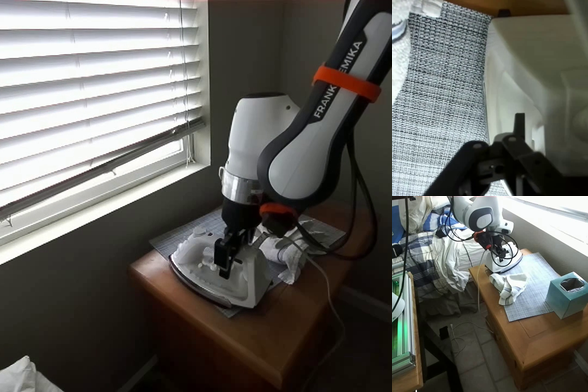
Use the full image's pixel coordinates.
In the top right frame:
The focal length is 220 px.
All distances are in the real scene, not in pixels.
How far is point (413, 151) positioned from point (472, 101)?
0.290ft

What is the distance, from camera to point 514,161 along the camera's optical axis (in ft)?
0.34

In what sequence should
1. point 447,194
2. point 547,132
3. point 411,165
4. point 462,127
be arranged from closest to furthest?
point 447,194
point 547,132
point 462,127
point 411,165

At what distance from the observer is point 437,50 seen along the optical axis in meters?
0.20

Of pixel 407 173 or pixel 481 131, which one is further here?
pixel 407 173

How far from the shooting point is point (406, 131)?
23.8cm

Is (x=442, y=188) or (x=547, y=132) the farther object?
(x=547, y=132)

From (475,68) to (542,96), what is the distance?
0.10 m

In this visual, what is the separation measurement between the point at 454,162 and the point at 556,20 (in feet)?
0.40

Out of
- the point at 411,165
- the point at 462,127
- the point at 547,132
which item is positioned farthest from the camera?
the point at 411,165

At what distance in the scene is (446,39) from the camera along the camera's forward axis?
0.19 metres

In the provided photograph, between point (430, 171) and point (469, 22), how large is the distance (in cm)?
17.1

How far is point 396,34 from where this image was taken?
17.0 cm

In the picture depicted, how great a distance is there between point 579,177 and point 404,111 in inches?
7.15

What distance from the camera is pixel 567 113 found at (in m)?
0.11

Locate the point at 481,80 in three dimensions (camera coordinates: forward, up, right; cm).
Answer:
(20.9, 1.7, -0.8)

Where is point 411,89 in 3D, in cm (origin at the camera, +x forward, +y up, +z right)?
(21.6, 0.7, -7.0)

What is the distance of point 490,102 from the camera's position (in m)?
0.20

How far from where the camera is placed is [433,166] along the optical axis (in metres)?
0.26

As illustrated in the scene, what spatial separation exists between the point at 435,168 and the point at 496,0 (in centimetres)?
18.9

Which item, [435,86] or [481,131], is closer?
[435,86]

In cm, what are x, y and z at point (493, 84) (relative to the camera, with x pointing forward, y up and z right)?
(18.4, 1.1, 0.3)

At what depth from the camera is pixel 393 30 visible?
0.547 ft
